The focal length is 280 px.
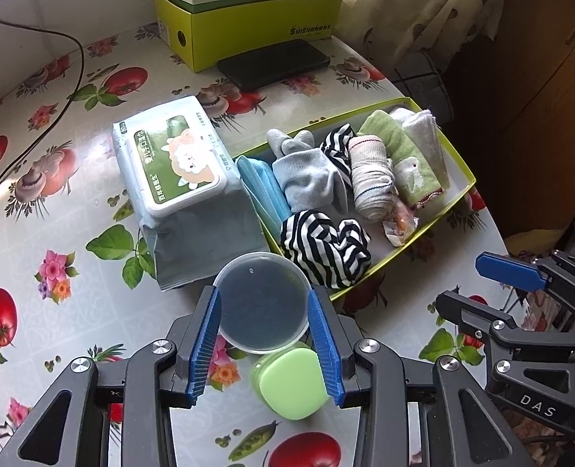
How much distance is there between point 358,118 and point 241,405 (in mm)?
333

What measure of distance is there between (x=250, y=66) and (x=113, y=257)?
0.302 m

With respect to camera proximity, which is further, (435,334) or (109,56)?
(109,56)

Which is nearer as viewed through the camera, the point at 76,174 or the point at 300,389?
the point at 300,389

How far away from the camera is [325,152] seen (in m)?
0.260

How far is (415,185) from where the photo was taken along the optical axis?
260mm

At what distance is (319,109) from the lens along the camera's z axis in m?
0.335

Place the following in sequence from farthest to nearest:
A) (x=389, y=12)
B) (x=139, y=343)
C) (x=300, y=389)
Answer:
(x=389, y=12) > (x=139, y=343) > (x=300, y=389)

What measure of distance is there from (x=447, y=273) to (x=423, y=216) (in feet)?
0.243

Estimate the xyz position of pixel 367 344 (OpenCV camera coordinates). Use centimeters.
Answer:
(2.6, 3.6, 8.2)

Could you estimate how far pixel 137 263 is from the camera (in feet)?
0.748

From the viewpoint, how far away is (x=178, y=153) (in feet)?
0.652

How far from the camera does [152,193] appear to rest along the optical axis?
7.26 inches

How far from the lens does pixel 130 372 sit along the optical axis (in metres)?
0.063

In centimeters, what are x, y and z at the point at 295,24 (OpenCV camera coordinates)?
(2.1, -32.8, 34.6)

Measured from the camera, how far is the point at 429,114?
26.6 cm

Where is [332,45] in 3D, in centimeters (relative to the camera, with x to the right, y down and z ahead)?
(8.8, -33.5, 40.9)

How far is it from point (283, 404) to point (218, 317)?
0.095 meters

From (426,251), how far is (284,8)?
38.0 centimetres

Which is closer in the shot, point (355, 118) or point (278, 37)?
point (355, 118)

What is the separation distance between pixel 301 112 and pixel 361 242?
19.1 centimetres

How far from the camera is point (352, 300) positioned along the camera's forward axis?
0.840ft

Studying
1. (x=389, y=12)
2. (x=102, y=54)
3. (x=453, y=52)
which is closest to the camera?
(x=102, y=54)
